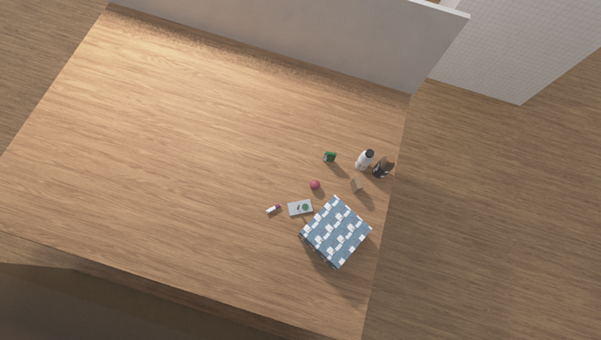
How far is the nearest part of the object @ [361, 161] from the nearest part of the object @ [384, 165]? Roughly 1 inch
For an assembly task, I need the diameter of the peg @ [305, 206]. Roughly 1 inch
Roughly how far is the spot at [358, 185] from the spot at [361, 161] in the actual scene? Roughly 4 inches
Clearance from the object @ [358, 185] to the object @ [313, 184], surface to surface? Roughly 5 inches
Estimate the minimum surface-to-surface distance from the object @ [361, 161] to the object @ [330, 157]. Roughly 3 inches
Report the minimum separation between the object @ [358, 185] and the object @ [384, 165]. Roughly 3 inches
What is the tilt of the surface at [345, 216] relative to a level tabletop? Roughly 0 degrees
